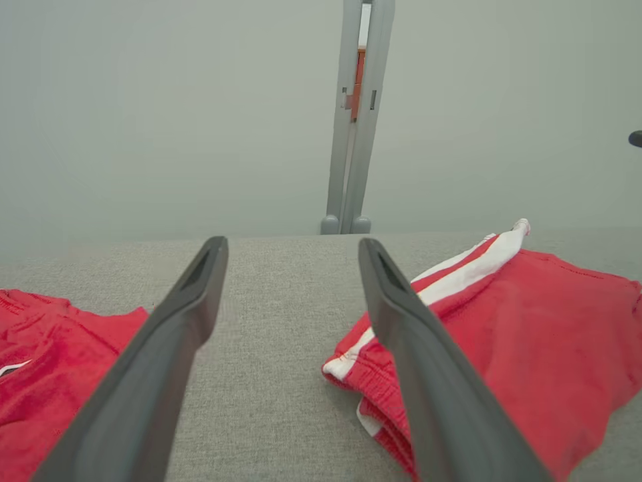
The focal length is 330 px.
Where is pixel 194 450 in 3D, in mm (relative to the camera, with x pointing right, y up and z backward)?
(-72, -120, -181)

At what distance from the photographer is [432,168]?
2.296 ft

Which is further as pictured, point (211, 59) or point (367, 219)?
point (367, 219)

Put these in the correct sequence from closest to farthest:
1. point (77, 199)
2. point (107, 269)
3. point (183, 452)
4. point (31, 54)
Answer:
point (183, 452) → point (107, 269) → point (31, 54) → point (77, 199)

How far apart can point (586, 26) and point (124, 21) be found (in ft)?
2.641

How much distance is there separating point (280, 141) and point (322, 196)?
5.81 inches

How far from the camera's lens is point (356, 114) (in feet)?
2.032

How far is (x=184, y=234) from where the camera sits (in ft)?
2.221

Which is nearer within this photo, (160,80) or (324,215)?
(160,80)

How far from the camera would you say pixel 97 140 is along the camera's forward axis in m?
0.545

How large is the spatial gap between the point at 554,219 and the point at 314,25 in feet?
2.328

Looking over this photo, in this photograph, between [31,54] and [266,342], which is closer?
[266,342]

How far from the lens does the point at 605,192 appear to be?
0.818m

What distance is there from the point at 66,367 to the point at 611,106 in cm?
97.5

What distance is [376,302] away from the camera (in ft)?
0.296

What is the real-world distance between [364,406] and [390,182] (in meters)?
0.561

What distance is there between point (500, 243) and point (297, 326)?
9.08 inches

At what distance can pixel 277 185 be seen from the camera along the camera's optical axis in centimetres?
66.1

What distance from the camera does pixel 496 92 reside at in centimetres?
64.0

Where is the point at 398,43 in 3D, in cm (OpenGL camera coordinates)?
(13.3, 33.9, -56.2)

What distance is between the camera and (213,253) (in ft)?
0.306

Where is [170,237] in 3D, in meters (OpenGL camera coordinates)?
(-0.325, 0.007, -0.673)

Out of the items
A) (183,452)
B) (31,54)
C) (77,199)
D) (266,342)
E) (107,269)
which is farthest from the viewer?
(77,199)
